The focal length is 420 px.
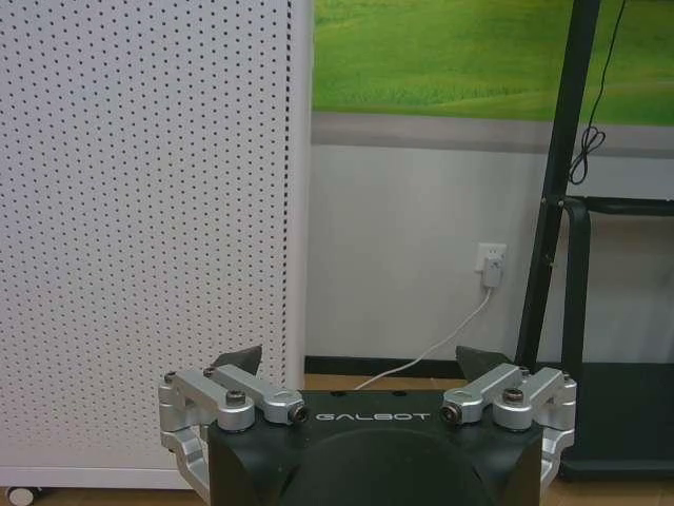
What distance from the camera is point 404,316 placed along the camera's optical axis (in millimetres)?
1254

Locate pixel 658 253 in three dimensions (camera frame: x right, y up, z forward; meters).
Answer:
(0.941, 0.017, 1.212)

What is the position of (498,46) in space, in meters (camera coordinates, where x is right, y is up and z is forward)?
(0.413, 0.551, 1.068)

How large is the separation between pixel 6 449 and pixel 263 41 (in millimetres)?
827

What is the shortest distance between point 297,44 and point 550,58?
81.2 cm

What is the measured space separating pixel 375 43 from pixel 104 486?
1.149 metres

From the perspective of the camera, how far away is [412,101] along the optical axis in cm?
110.0

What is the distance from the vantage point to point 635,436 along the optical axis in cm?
92.9

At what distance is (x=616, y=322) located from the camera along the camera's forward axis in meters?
1.265

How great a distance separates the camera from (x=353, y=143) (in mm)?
1125

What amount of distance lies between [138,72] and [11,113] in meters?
0.197

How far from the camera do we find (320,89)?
1.087 meters

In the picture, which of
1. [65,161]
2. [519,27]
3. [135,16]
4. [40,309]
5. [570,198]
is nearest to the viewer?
[135,16]

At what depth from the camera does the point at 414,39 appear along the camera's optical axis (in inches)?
41.78

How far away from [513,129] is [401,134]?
0.304 meters

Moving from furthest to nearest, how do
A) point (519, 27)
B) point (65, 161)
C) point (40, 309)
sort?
1. point (519, 27)
2. point (40, 309)
3. point (65, 161)

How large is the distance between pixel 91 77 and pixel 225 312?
0.396m

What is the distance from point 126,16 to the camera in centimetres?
56.6

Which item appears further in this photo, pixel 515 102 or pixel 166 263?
pixel 515 102

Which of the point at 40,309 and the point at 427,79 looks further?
the point at 427,79

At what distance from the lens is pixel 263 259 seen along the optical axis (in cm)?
65.8

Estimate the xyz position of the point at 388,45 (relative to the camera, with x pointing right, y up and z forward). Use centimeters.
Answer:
(12.5, 55.1, 106.4)

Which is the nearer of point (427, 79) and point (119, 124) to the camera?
point (119, 124)
